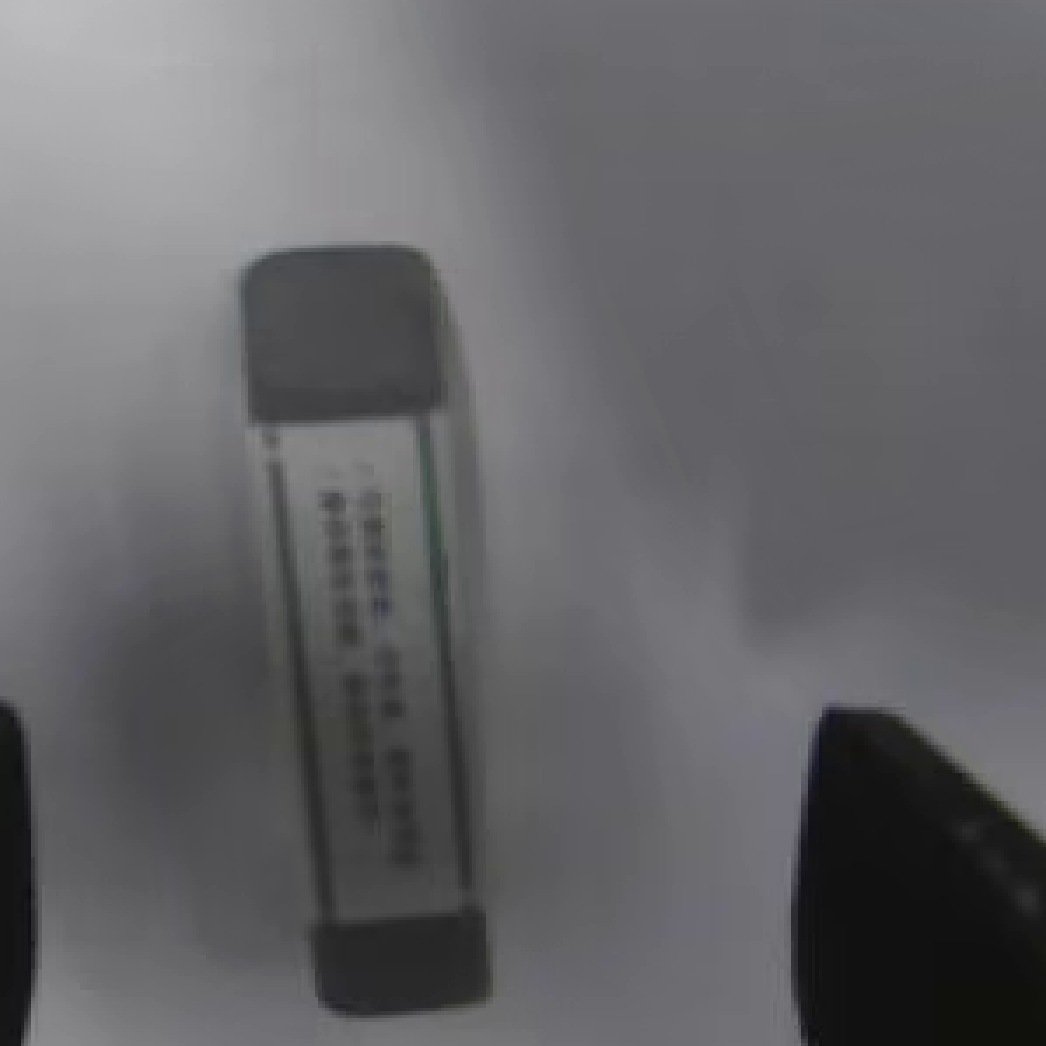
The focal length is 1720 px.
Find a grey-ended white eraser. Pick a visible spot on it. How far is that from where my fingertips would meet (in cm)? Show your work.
Where the fingertips would meet: pixel (407, 829), depth ≈ 12.0 cm
Grey-ended white eraser: pixel (348, 330), depth ≈ 13.6 cm
Ahead = object depth - fingertip depth = 13.6 - 12.0 = 1.6 cm
Right of the fingertips ≈ -0.4 cm
Down from the fingertips ≈ -3.5 cm
Straight-line distance = √(ahead² + right² + down²) = √(1.6² + (-0.4)² + (-3.5)²) = 3.9 cm
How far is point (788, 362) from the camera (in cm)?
14.3
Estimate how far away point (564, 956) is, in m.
0.161
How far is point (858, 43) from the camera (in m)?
0.135
